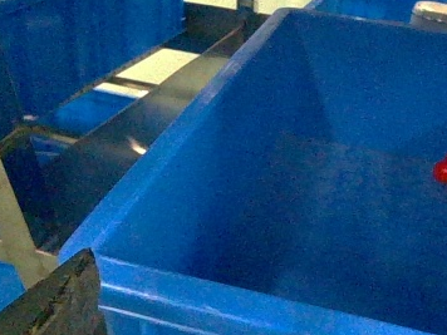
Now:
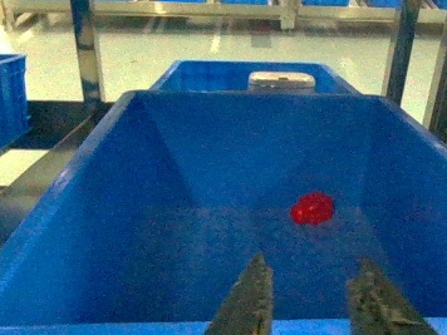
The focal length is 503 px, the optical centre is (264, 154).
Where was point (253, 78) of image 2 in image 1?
[418, 8]
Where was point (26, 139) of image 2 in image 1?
[179, 41]
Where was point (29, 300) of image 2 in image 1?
[150, 226]
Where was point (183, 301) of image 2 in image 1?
[303, 241]
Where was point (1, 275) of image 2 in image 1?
[126, 199]
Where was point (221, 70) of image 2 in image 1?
out of view
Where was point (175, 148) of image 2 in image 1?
[321, 76]
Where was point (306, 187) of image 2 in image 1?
out of view
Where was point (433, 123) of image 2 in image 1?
out of view
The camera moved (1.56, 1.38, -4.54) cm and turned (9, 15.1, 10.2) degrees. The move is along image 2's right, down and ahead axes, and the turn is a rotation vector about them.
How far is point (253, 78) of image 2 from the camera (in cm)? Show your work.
Match in image 1: (418, 8)
Lens distortion: small
Corrected for the turn = (418, 8) rotated by (-9, -15.1, -10.2) degrees = (259, 83)
Disparity in x = 259 - 253 = 6 px, too small to triangulate
Estimated depth ≈ 99.3 cm
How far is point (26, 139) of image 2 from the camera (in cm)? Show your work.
Match in image 1: (179, 41)
Lens distortion: small
Corrected for the turn = (179, 41) rotated by (-9, -15.1, -10.2) degrees = (23, 146)
Disparity in y = 146 - 139 = 7 px, too small to triangulate
Estimated depth ≈ 110.3 cm
